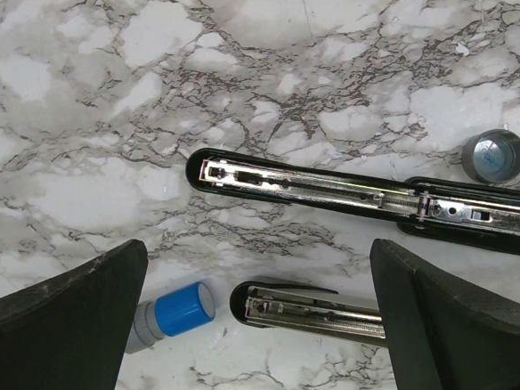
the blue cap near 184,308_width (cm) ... 2.6
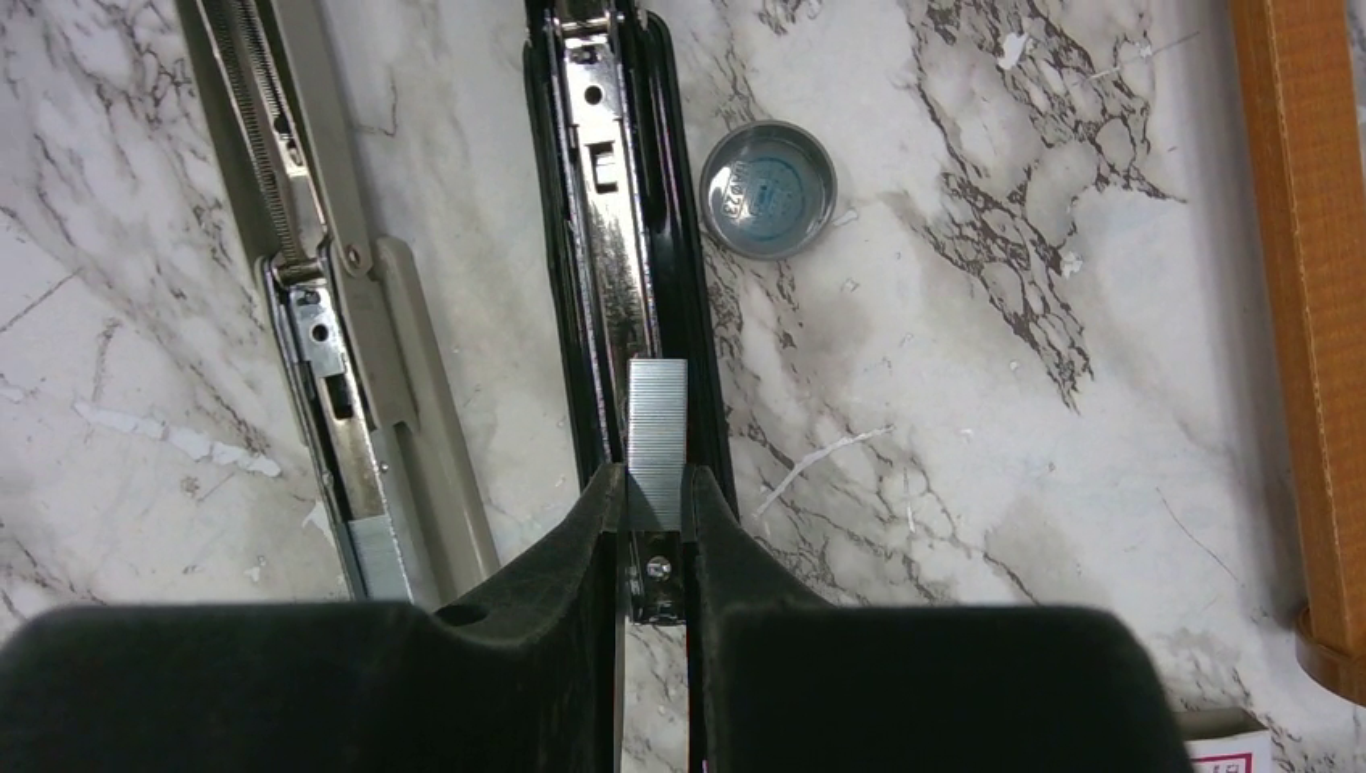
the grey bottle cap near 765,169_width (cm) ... 3.2
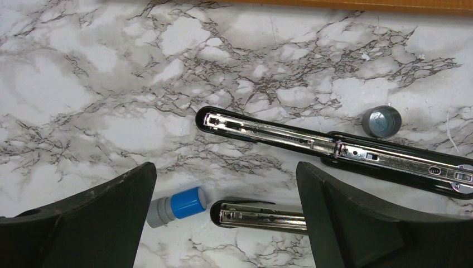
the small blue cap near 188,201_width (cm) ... 3.5
